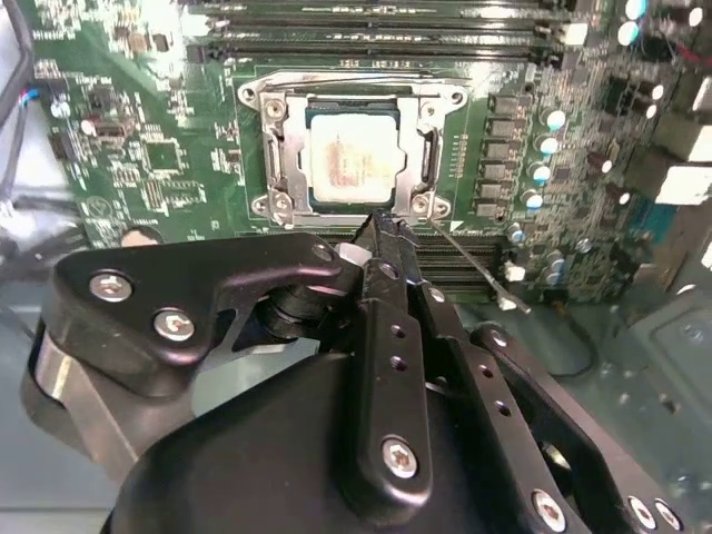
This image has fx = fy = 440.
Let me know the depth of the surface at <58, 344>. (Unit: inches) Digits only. 2.7
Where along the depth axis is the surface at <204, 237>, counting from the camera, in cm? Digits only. 23.9
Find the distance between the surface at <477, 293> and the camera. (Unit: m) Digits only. 0.258
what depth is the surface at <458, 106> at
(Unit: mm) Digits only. 200
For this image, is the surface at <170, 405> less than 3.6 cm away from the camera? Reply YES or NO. NO
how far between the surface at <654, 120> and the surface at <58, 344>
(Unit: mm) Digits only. 245
